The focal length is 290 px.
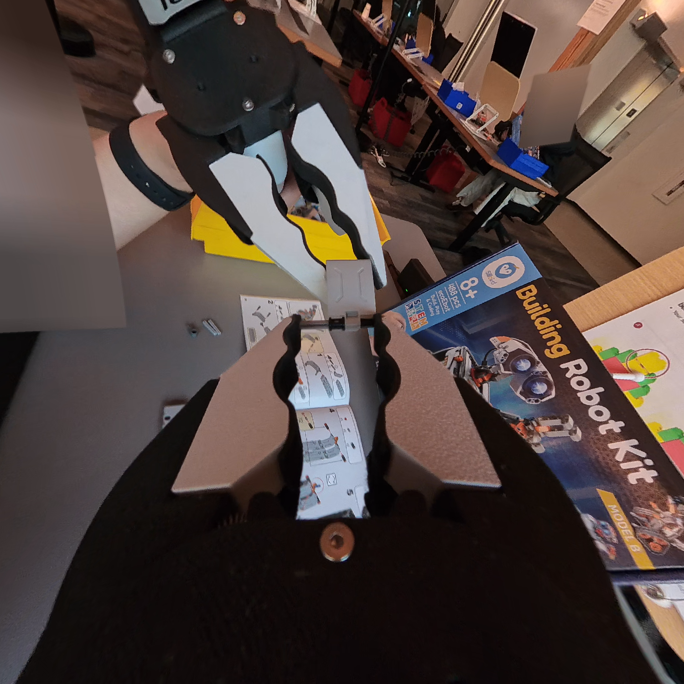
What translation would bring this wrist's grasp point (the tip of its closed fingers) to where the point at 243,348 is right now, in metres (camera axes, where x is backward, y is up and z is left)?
(-0.216, -0.021, 0.125)

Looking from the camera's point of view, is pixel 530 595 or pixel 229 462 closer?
pixel 530 595

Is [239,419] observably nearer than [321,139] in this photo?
Yes

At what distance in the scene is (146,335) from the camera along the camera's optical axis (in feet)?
1.079

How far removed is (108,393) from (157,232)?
9.94 inches

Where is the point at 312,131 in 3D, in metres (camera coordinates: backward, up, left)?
(-0.153, 0.112, 0.016)

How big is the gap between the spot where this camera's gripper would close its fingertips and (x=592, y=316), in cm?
33.8

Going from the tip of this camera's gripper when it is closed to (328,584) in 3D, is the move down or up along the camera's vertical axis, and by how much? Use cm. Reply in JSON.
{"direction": "down", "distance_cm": 5.1}

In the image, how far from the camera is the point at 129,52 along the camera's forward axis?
2.124 metres

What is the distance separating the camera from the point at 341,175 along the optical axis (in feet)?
0.510

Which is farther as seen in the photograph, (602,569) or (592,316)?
(592,316)

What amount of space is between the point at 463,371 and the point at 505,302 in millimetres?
93

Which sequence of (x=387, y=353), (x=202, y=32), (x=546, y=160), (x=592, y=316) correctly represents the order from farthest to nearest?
(x=546, y=160), (x=592, y=316), (x=202, y=32), (x=387, y=353)

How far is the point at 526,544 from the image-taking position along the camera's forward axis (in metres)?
0.053

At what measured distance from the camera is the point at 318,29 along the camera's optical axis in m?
1.401

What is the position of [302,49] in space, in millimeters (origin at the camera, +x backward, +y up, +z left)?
(-150, 153, 21)

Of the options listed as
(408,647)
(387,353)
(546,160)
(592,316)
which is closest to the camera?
(408,647)

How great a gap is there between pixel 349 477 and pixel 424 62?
4321 mm

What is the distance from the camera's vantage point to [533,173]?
1913 mm

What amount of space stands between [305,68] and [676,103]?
8.315 meters

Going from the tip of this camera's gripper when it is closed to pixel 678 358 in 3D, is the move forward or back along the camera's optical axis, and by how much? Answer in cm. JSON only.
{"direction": "forward", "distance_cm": 11.9}

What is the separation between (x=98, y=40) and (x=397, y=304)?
321.3 cm

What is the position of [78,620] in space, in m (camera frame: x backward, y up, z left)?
(-0.045, -0.043, 0.041)

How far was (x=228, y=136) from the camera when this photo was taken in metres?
0.148

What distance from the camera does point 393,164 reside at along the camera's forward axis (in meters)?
3.137

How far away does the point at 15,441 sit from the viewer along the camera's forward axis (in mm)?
237

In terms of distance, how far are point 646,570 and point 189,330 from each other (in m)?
0.455
